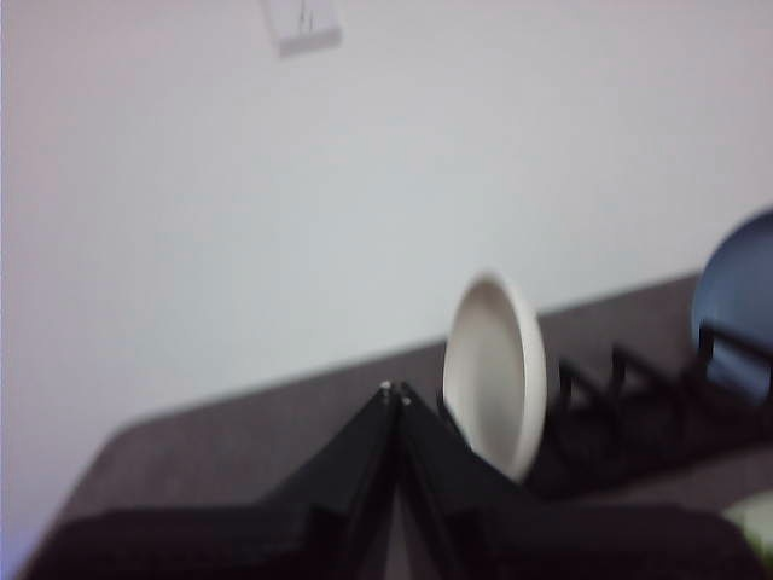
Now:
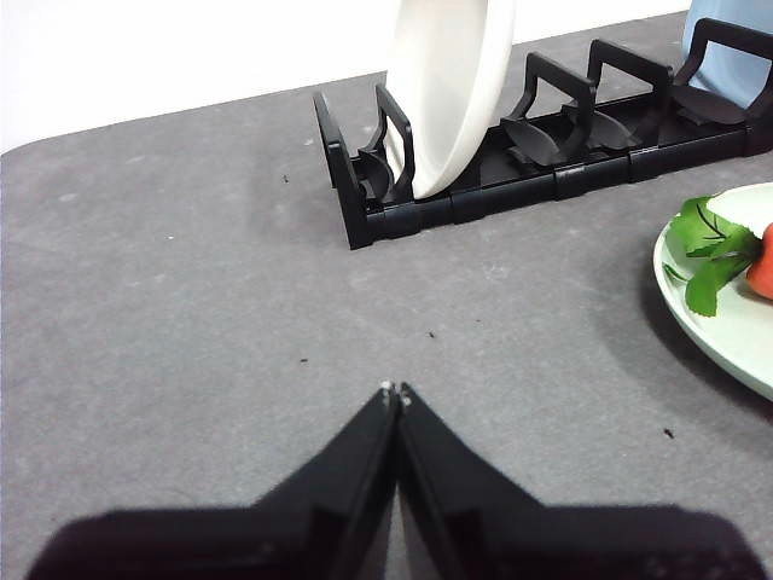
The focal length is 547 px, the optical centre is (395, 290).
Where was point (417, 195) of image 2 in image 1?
hidden
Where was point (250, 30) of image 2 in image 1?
[324, 322]
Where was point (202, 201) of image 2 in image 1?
hidden
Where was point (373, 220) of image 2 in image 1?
hidden
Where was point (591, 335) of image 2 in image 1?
out of view
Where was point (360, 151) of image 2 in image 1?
hidden
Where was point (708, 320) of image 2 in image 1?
out of view
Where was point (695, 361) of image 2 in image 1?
out of view
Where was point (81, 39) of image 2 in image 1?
[190, 342]
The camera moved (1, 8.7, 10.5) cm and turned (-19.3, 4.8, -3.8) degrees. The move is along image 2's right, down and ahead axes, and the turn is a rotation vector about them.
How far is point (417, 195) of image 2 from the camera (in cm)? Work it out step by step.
Match in image 1: hidden, so can't triangulate
Depth by eye ≈ 38.7 cm
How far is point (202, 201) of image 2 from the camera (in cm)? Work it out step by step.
Match in image 1: hidden, so can't triangulate
Depth by eye ≈ 48.8 cm
